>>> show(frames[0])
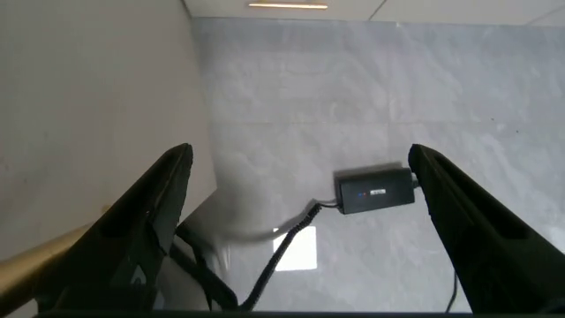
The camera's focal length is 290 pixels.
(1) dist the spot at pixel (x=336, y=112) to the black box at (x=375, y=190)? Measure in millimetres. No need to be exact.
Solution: 251 mm
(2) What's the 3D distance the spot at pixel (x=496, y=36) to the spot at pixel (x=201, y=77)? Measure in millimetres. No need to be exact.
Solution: 948 mm
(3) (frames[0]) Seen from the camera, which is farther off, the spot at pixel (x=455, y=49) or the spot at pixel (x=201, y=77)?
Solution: the spot at pixel (x=455, y=49)
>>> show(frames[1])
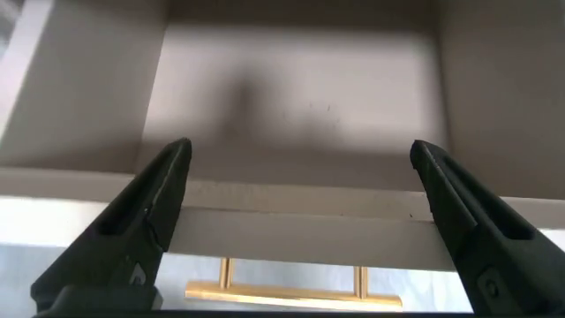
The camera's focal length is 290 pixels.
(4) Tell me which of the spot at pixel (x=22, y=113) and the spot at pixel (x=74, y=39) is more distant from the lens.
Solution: the spot at pixel (x=74, y=39)
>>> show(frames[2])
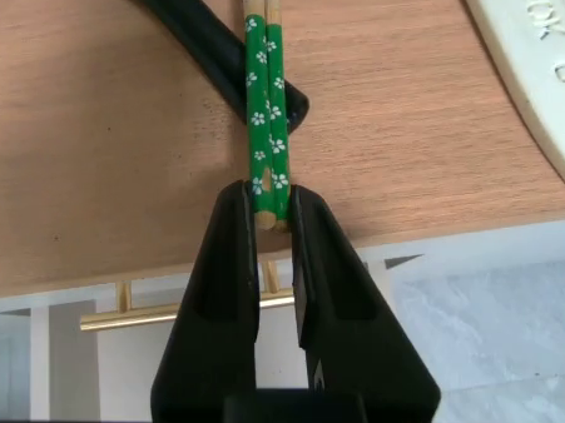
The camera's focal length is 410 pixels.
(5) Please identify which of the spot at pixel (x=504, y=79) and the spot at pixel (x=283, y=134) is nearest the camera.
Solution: the spot at pixel (x=283, y=134)
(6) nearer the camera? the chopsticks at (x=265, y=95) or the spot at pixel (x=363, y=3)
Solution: the chopsticks at (x=265, y=95)
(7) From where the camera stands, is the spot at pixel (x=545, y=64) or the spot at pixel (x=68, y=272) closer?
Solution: the spot at pixel (x=68, y=272)
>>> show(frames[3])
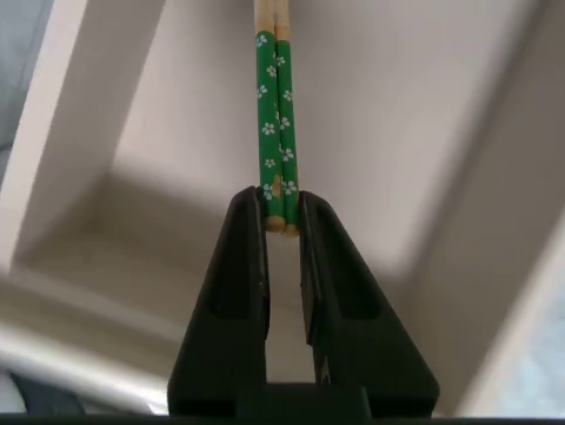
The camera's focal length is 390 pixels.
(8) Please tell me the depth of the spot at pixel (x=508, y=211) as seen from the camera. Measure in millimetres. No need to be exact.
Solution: 322 mm
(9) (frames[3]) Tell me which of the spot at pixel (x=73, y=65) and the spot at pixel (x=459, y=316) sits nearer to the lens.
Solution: the spot at pixel (x=73, y=65)
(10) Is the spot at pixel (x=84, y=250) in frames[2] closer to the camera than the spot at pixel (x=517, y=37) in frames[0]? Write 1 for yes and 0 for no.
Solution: 1
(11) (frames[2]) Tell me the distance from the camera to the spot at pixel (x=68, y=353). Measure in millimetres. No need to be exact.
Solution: 419 mm
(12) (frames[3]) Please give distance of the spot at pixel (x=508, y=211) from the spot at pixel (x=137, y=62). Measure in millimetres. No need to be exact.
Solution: 338 mm
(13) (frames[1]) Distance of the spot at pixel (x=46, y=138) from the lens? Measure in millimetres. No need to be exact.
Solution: 185 mm
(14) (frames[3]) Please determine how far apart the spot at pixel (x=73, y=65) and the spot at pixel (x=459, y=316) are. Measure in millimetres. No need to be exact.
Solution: 348 mm
